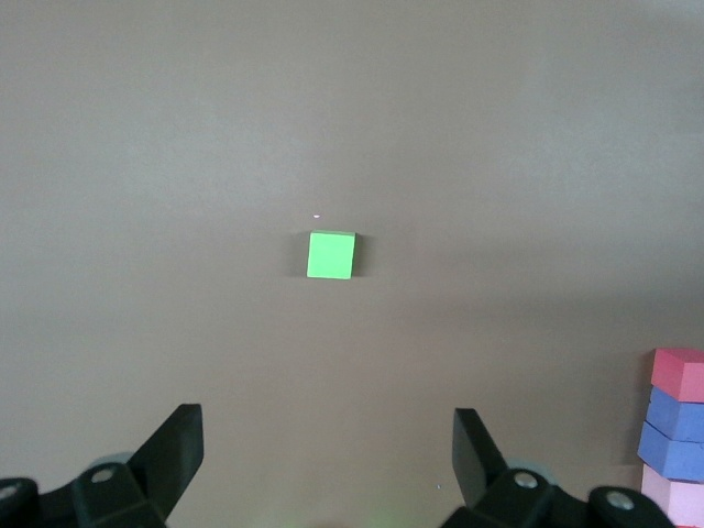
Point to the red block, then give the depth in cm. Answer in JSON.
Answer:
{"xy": [681, 375], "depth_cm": 60.1}

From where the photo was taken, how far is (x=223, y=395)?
2.209ft

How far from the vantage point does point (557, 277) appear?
2.094 ft

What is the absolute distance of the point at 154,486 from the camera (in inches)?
4.60

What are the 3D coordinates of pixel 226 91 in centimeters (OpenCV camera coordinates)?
(-18.3, -25.0, 59.9)

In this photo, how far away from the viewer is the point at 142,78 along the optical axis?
597 millimetres

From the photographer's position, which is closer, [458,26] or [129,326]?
[458,26]

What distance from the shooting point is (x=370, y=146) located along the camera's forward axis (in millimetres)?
610

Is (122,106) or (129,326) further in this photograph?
(129,326)

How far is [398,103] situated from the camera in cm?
60.0

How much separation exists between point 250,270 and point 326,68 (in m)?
0.31

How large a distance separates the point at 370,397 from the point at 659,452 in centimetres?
44.7

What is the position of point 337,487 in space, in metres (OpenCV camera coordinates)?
(-0.030, 0.360, 0.697)

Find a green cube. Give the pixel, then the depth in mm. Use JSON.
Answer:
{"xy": [329, 253], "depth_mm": 579}

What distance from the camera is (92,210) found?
0.63 metres

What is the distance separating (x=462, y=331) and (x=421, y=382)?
102 millimetres

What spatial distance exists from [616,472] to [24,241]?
3.273 feet

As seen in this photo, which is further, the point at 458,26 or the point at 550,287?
the point at 550,287

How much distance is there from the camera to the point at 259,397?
674 mm
